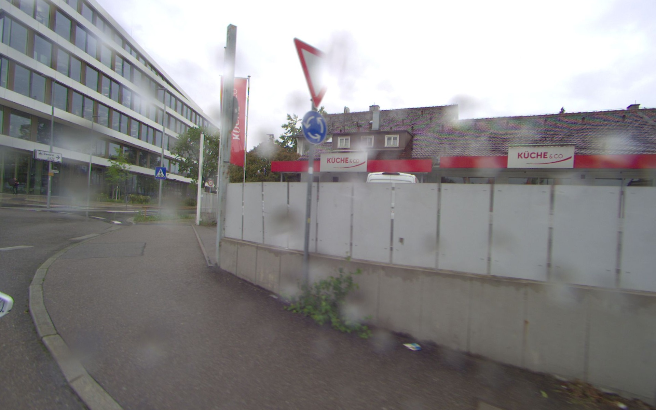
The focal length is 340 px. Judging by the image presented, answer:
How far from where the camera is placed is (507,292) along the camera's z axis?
332cm

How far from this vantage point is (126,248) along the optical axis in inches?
296

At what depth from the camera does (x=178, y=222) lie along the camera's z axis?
16490 mm

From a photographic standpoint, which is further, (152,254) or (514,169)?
(514,169)

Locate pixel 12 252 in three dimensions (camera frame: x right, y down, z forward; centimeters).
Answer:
(-611, 71, 650)

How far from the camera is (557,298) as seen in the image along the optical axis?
3.15 metres

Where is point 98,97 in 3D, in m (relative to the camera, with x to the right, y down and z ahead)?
(-32.86, -16.00, 48.08)

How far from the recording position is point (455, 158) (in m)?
18.3

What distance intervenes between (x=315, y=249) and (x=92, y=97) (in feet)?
183

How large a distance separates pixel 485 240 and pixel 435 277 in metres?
0.62

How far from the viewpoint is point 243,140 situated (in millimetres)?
19666

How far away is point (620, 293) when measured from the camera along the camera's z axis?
294cm

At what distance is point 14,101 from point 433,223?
48.2 m

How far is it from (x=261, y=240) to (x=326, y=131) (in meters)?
1.87

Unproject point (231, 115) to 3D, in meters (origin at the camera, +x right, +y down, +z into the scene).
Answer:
(-1.67, -1.61, 5.72)

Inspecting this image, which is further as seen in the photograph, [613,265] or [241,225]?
[241,225]

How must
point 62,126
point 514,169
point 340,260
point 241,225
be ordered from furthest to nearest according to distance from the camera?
1. point 62,126
2. point 514,169
3. point 241,225
4. point 340,260

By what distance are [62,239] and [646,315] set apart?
1120cm

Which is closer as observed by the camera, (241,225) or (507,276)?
(507,276)

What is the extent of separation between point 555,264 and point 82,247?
8.62 metres

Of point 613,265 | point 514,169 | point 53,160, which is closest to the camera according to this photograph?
point 613,265

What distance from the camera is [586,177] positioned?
1772 cm

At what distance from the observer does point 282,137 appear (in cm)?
3630
